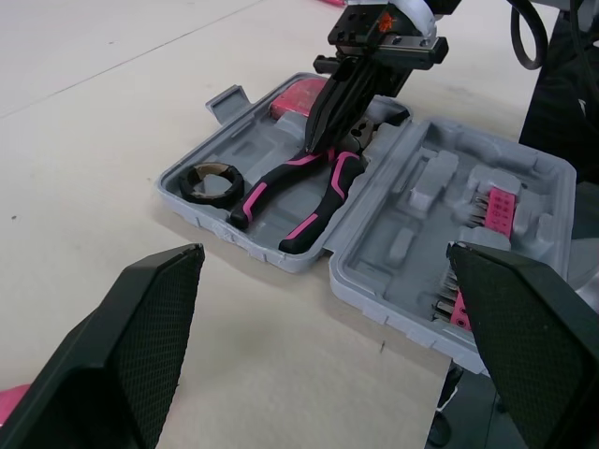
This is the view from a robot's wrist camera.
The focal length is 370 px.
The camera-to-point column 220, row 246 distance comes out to 234 millimeters.
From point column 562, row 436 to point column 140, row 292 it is 78 millimeters.
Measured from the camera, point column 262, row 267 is 224 millimeters away.
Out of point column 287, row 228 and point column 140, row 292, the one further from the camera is point column 287, row 228.
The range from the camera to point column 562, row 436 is 61 millimeters.
